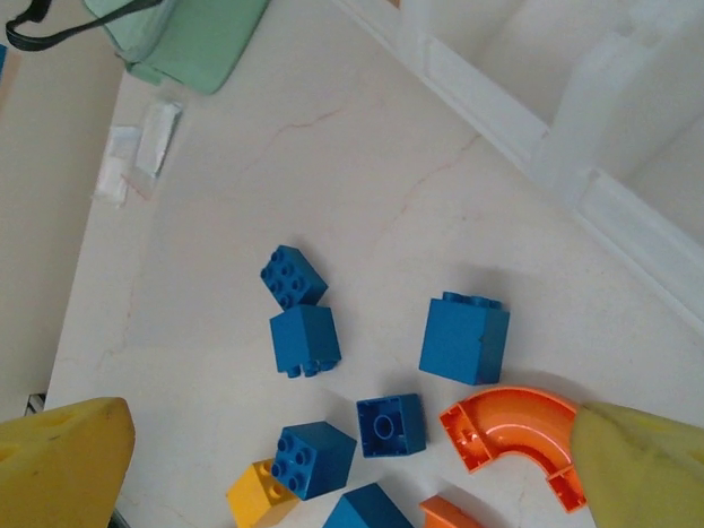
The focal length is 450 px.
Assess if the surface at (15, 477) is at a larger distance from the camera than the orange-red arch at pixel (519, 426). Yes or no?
No
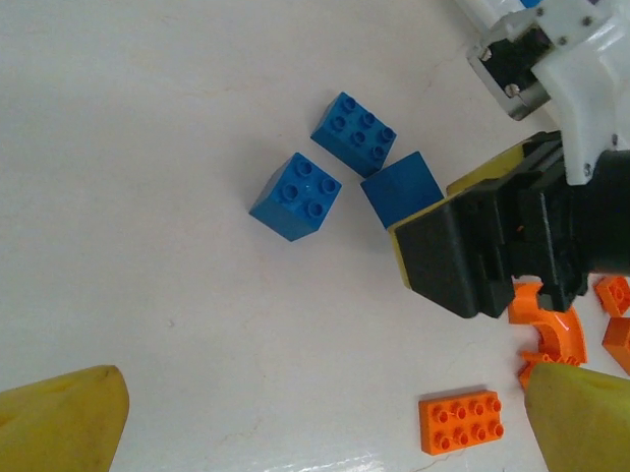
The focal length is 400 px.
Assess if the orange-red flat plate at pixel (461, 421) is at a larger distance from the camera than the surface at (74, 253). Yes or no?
Yes
